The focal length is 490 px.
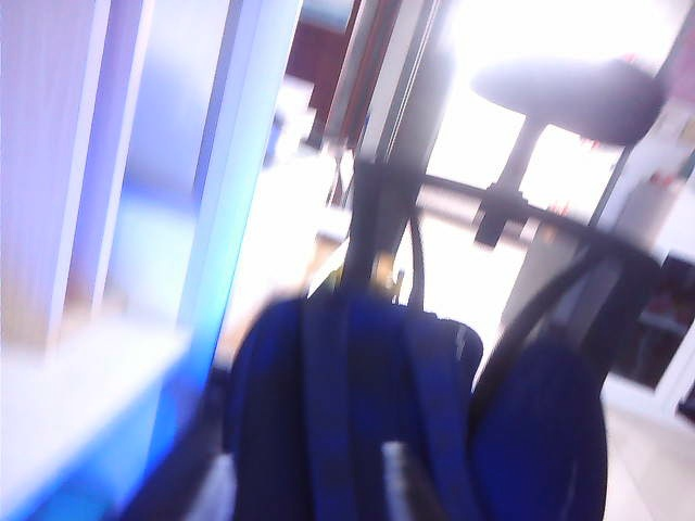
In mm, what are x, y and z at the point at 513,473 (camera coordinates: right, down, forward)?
(214, 291, 679)

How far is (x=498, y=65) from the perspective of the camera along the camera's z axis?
0.729m

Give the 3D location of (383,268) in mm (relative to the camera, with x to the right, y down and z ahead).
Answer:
(44, 11, 800)

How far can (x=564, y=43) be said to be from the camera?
699 mm

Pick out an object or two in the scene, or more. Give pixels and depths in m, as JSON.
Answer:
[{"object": "backpack", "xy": [359, 411], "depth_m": 0.599}]

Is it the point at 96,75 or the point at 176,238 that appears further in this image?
the point at 176,238

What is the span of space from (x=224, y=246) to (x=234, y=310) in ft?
0.587

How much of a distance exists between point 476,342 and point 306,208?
0.407 meters

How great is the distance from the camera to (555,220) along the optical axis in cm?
81.1

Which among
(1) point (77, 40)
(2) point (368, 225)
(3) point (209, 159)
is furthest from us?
(2) point (368, 225)

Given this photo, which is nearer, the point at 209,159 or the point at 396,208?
the point at 209,159

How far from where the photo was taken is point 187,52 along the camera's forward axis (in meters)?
0.507

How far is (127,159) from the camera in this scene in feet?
1.811

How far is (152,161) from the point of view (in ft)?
1.796

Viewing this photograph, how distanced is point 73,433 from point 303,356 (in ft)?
0.766

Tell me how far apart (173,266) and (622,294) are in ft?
2.133

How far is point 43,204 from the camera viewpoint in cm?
44.1

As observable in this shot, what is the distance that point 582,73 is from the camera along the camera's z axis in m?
0.700
